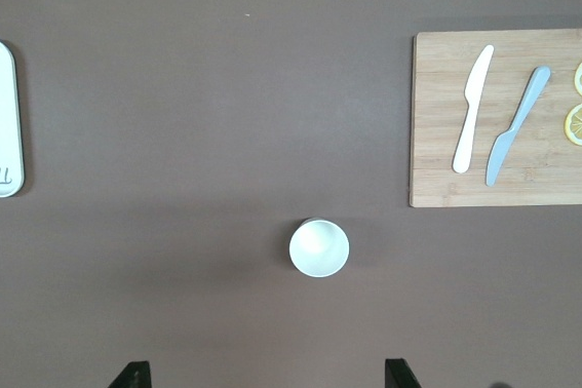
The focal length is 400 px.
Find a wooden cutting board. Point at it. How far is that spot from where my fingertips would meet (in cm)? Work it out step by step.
Where the fingertips would meet: at (267, 365), depth ≈ 16.4 cm
Wooden cutting board: at (538, 158), depth ≈ 56.1 cm
Forward = object depth - fingertip depth = 56.1 - 16.4 = 39.7 cm
Right of the fingertips ≈ 35.9 cm
Down from the fingertips ≈ -14.9 cm
Total distance = sqrt(forward^2 + right^2 + down^2) = sqrt(39.7^2 + 35.9^2 + (-14.9)^2) = 55.6 cm
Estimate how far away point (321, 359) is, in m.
0.632
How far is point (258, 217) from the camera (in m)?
0.591
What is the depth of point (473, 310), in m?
0.617
